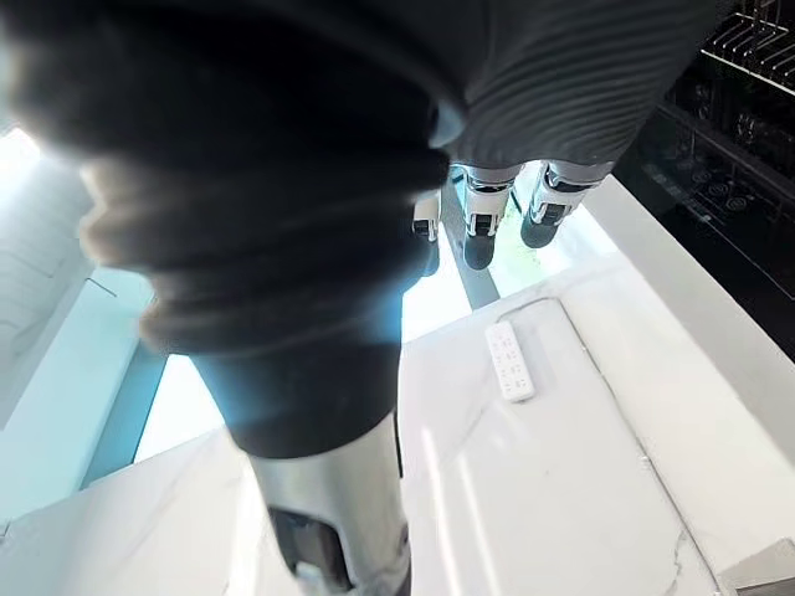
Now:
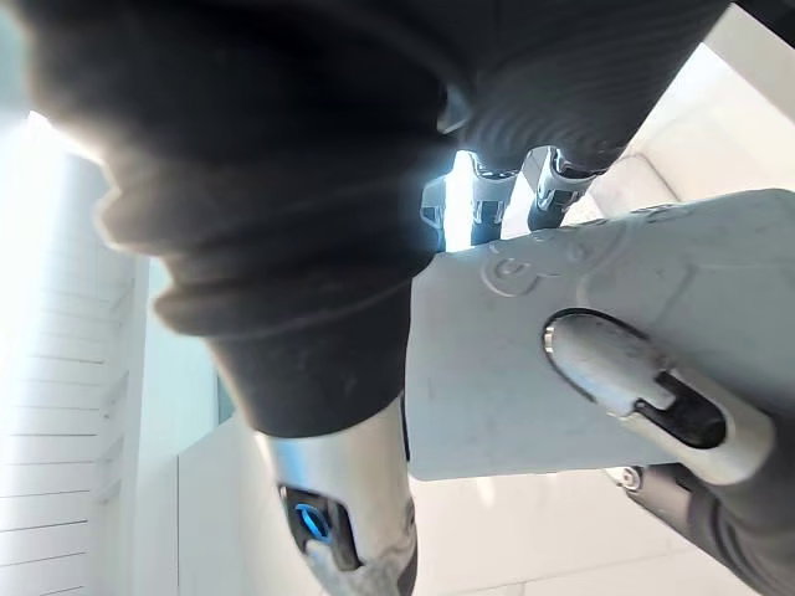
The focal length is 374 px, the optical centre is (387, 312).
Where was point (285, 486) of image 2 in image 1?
on the gripper
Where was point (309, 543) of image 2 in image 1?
on the gripper
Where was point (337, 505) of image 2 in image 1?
moved
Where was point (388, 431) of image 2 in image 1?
on the gripper
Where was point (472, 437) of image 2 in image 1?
out of view
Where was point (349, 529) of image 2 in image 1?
moved
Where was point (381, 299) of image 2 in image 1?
on the gripper
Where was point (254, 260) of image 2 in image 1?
on the gripper
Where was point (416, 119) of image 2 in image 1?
on the gripper
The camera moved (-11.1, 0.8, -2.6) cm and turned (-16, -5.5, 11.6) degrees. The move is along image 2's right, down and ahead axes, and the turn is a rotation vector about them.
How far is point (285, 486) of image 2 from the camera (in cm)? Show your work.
In image 1: it moves with the camera, so can't triangulate
Estimated depth ≈ 7.5 cm
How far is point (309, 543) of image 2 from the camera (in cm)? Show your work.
In image 1: it moves with the camera, so can't triangulate
Estimated depth ≈ 7.4 cm
